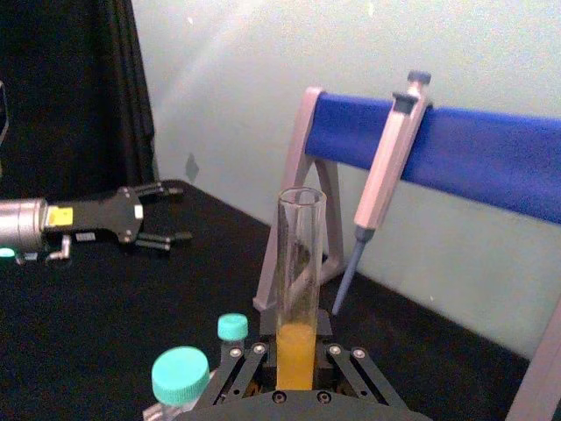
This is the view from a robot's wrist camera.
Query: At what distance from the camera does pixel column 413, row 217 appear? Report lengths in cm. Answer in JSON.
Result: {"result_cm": 44.8}
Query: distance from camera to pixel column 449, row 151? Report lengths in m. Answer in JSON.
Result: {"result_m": 0.278}
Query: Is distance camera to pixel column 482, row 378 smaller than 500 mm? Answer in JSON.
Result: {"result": true}
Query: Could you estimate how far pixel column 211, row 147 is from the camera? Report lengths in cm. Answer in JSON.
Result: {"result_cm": 77.1}
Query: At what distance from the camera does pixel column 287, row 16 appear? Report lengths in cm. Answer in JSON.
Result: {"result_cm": 52.5}
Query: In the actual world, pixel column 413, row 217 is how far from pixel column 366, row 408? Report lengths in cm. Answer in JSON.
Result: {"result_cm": 38.6}
